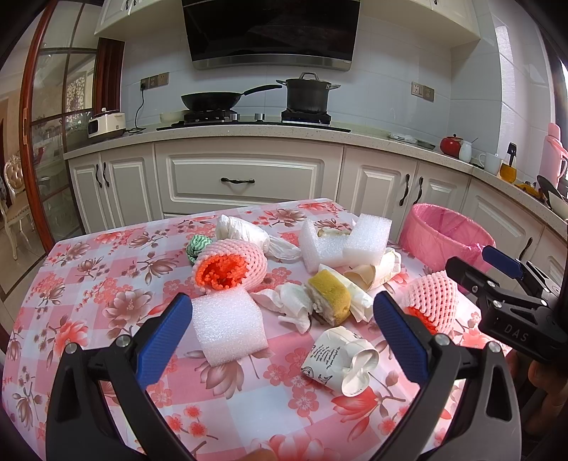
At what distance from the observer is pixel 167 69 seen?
1006 millimetres

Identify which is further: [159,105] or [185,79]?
[159,105]

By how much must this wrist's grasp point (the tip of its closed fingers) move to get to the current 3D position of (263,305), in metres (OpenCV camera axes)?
(-0.024, 0.056, 0.136)

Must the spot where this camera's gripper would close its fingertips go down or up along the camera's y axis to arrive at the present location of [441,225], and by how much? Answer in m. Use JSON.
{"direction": "up", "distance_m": 0.058}

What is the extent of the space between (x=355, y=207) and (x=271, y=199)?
32.4 centimetres

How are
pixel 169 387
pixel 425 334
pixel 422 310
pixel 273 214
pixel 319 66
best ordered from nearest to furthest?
pixel 425 334 < pixel 169 387 < pixel 422 310 < pixel 273 214 < pixel 319 66

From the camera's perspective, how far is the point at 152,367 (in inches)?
2.49

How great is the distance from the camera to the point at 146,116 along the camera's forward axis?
3.850ft

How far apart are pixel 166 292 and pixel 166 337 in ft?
0.78

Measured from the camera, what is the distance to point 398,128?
1118 mm

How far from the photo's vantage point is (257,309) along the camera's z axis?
21.2 cm

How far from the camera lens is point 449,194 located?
0.72 meters

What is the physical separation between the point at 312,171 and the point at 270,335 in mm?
630

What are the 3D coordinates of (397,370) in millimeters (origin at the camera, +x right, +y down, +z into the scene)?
(133, 159, 191)

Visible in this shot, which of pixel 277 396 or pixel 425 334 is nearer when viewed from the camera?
pixel 425 334

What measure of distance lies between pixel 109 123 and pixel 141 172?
2.050 ft

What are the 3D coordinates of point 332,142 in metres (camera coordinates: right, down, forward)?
(0.168, -0.312, 0.692)

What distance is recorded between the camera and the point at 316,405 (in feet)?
0.54

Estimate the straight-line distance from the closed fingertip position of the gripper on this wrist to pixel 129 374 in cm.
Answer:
9.8

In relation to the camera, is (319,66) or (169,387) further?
(319,66)

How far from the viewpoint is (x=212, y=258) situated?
0.788 feet

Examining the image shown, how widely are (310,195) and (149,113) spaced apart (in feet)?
4.31

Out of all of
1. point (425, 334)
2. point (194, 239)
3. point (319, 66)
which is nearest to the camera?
point (425, 334)

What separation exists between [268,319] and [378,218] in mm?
217

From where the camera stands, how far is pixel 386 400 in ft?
0.52

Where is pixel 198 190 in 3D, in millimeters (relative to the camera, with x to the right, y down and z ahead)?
(-340, -172, 832)

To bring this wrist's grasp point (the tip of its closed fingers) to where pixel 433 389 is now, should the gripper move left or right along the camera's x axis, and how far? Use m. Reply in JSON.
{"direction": "right", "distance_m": 0.047}
